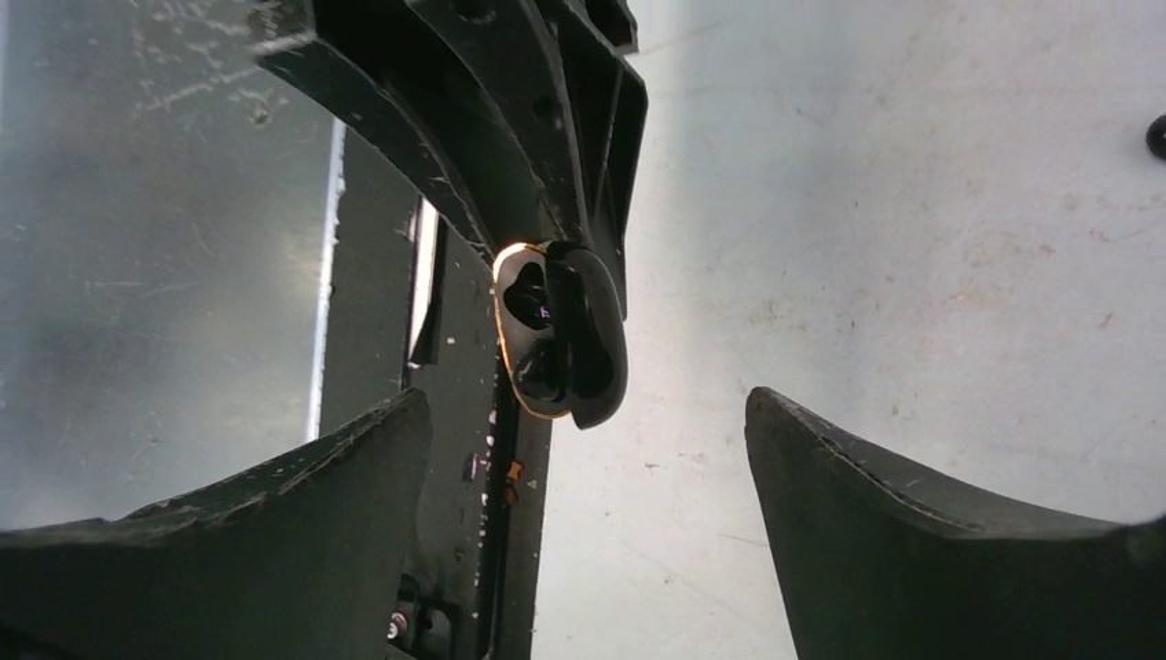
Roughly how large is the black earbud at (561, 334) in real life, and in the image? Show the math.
Real size: about 4.8 cm
Edge pixels: (550, 242), (571, 414)
Apparent size = sqrt((571 - 550)^2 + (414 - 242)^2) = 173 px
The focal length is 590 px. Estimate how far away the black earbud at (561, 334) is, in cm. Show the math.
Distance from the camera = focal length * real size / apparent size = 590 * 4.8 / 173 = 16.4 cm
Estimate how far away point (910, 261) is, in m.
0.27
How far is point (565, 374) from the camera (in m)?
0.17
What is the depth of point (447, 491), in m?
0.34
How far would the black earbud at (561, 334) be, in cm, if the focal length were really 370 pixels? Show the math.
Distance from the camera = focal length * real size / apparent size = 370 * 4.8 / 173 = 10.3 cm
